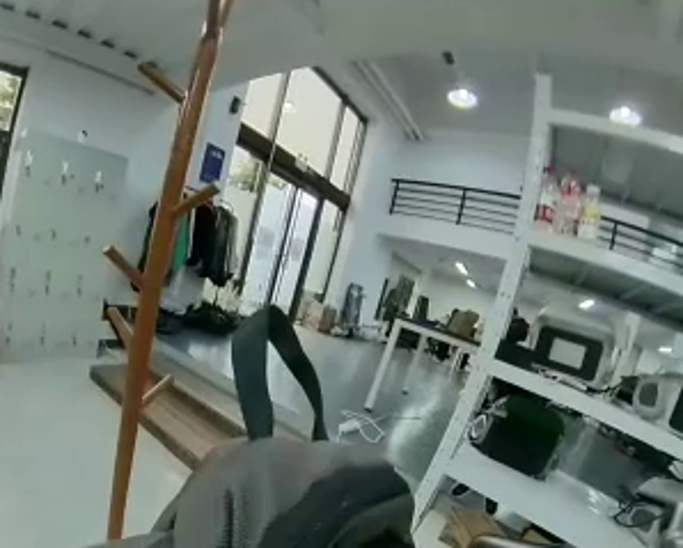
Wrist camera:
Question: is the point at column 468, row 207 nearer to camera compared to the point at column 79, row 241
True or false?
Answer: False

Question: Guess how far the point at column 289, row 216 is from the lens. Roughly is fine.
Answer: In this image, the depth of the point at column 289, row 216 is roughly 5.6 m.

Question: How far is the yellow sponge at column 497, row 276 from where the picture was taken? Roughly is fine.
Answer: I don't see any yellow sponge in this image.

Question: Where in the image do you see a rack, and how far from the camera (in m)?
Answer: column 161, row 246, 0.5 m

